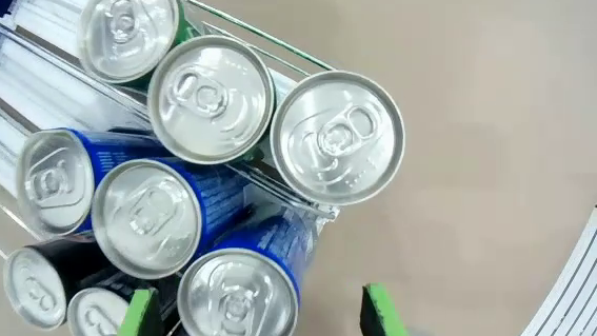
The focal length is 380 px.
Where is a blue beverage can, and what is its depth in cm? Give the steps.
Pixel: (160, 210)
Opposite edges: (168, 158), (168, 274)
Span in the image = 274 − 158 = 116 px
Real span ≈ 5.0 cm
Depth = focal length × real span / span in the image = 380 × 5.0 / 116 = 16.4 cm
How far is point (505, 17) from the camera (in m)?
0.25
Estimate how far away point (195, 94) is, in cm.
14.9
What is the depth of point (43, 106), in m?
0.31
